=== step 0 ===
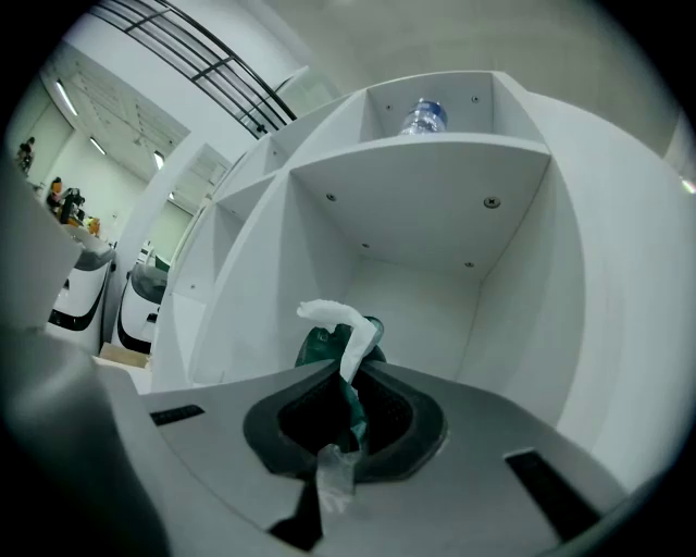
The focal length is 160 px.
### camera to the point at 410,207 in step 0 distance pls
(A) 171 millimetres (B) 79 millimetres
(A)

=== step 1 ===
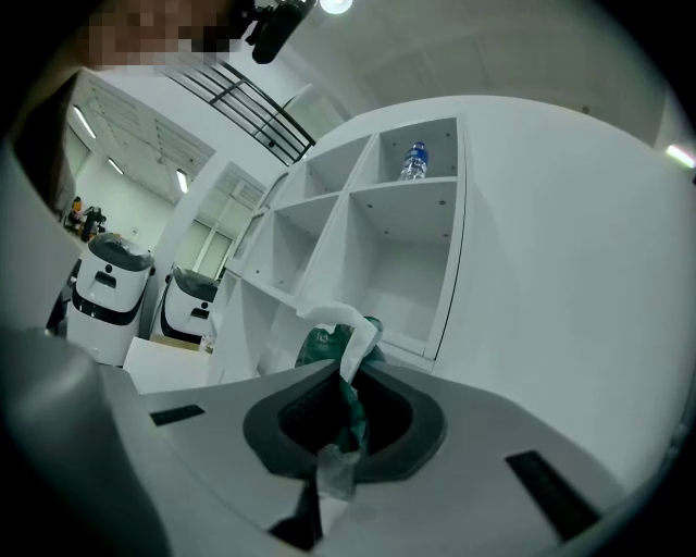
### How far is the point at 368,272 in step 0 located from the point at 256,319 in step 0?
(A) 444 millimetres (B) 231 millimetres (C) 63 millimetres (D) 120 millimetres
(B)

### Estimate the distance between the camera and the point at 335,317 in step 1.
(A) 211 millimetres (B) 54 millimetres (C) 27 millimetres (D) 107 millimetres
(D)

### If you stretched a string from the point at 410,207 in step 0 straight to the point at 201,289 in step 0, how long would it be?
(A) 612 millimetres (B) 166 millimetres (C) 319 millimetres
(A)

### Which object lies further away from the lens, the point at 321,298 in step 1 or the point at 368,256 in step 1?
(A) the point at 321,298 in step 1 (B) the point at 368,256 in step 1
(B)

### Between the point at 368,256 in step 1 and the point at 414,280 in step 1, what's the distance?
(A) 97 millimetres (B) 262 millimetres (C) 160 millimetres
(C)

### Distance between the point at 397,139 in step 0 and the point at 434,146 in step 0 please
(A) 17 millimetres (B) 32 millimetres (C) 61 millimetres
(B)

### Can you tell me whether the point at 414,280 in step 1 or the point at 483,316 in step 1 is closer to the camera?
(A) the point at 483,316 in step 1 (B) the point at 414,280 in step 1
(A)

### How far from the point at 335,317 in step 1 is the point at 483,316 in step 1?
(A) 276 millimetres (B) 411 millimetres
(B)

